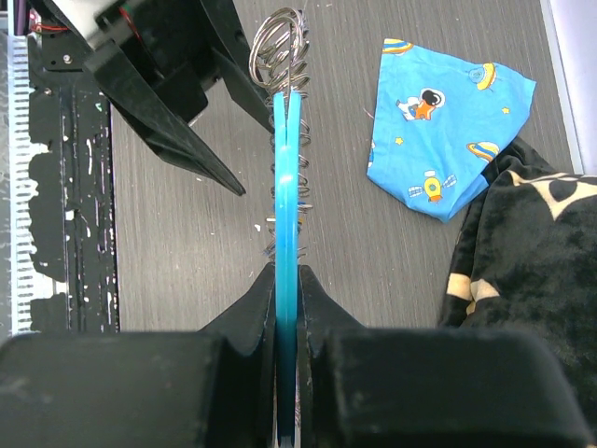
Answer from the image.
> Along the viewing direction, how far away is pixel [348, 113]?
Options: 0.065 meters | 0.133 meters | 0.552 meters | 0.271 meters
0.552 meters
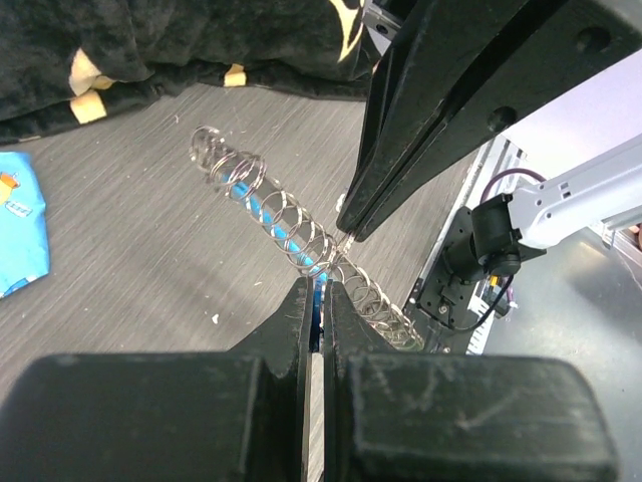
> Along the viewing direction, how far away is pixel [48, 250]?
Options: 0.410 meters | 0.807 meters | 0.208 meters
0.410 meters
